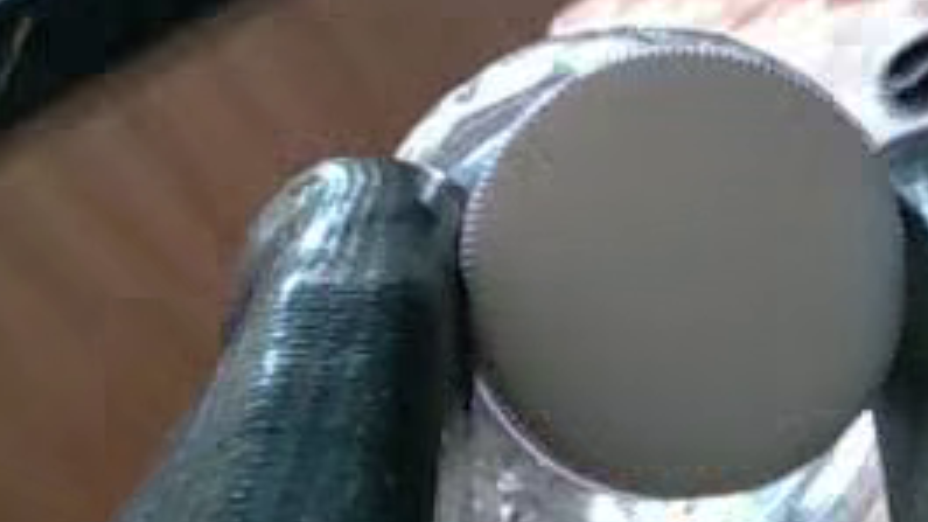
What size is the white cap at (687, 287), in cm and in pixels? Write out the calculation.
True size ≈ 2.8 cm
Endpoints: (661, 54), (710, 493)
Size in the image = √((710 - 661)² + (493 - 54)²) = 442 px
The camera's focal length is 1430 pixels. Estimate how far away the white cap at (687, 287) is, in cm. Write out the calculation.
Depth = focal length × true size / size in the image = 1430 × 2.8 / 442 = 9.1 cm
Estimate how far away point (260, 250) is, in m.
0.09
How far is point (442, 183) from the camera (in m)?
0.10
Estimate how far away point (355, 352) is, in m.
0.07
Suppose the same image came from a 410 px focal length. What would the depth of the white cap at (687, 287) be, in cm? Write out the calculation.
Depth = focal length × true size / size in the image = 410 × 2.8 / 442 = 2.6 cm
